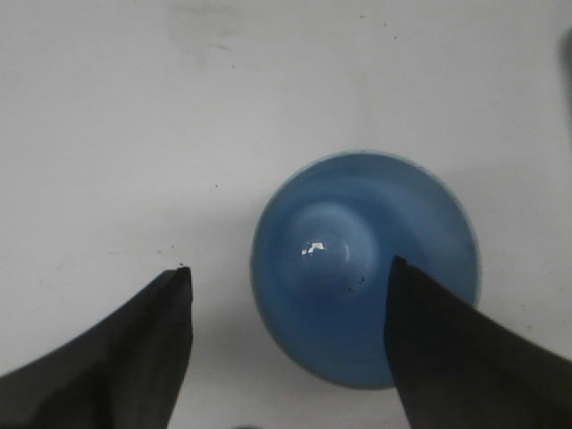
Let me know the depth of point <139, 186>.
Approximately 216 millimetres
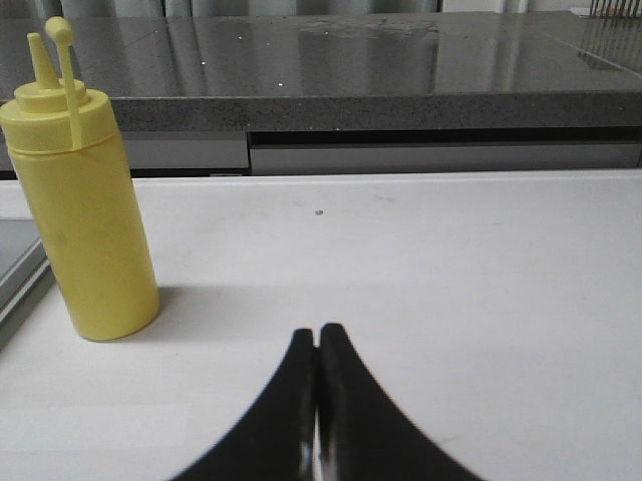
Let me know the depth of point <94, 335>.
Approximately 349 millimetres
